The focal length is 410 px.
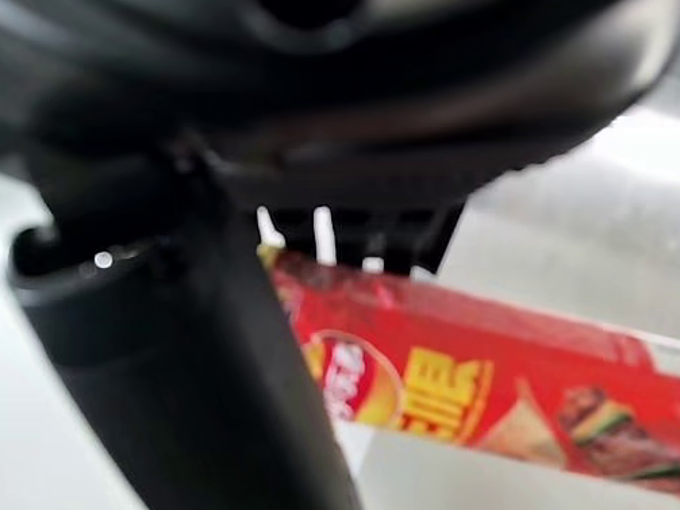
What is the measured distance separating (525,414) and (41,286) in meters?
0.13

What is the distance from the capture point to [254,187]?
65 mm

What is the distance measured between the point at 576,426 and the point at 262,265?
0.12 metres

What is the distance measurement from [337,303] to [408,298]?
25 millimetres

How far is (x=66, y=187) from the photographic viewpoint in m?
0.05

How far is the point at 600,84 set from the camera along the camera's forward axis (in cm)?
5.1

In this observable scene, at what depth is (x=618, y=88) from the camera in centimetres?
5.2

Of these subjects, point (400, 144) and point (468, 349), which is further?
point (468, 349)

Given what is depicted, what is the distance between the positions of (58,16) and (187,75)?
13 millimetres

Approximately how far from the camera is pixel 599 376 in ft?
0.41

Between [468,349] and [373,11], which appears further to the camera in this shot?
[468,349]

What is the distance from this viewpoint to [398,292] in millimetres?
140

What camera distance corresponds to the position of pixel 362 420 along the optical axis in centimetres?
13.0

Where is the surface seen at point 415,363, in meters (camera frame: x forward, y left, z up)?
(0.127, -0.024, -0.035)

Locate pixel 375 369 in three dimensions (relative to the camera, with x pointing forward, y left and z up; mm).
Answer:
(127, -11, -37)

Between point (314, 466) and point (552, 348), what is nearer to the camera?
point (314, 466)

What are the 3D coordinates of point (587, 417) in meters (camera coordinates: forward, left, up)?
(0.122, -0.077, -0.050)

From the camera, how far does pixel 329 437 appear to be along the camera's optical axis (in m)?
0.06

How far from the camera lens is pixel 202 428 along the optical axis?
52mm

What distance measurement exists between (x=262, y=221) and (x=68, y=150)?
8.1 centimetres
